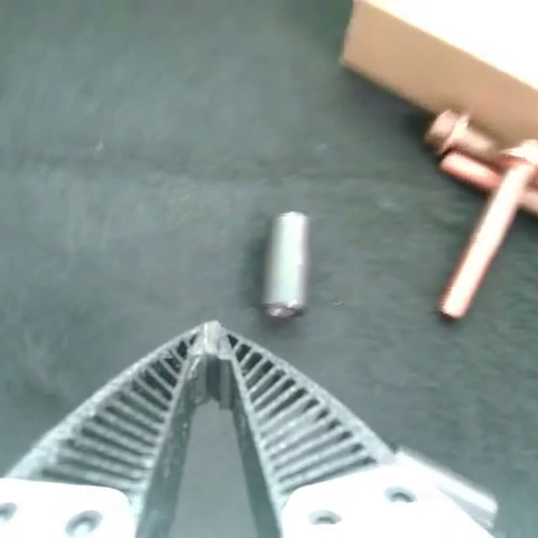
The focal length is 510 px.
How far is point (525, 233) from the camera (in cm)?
21.0
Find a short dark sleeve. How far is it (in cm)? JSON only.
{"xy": [286, 263], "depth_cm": 18.2}
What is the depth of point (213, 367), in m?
0.12
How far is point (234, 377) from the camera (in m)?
0.11
